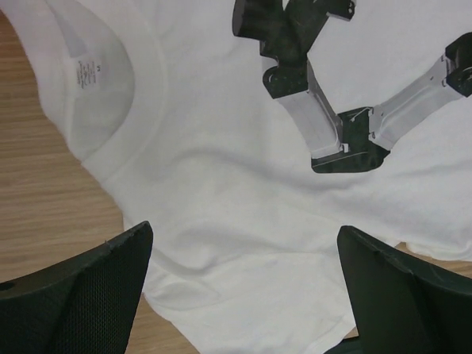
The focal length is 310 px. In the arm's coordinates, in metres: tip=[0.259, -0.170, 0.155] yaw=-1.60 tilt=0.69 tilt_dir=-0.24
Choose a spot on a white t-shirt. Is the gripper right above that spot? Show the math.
White t-shirt: pixel (155, 98)
Where the gripper would land: (222, 180)
Gap right in the image ≈ -0.056 m
Gap up in the image ≈ 0.072 m
Image right, in the arm's axes = (cos(yaw), sin(yaw)) = (cos(-1.60), sin(-1.60)) = (-0.029, -1.000)
Image up, in the arm's axes = (-sin(yaw), cos(yaw)) = (1.000, -0.029)
Move = gap right × image right + gap up × image up = -0.056 × (-0.029, -1.000) + 0.072 × (1.000, -0.029) = (0.074, 0.054) m
Goal = tip + move = (0.259, -0.170) + (0.074, 0.054) = (0.333, -0.116) m
Distance to move = √(0.074² + 0.054²) = 0.092 m
Lined up (within 0.02 m)? 0.092 ≥ 0.02, so no
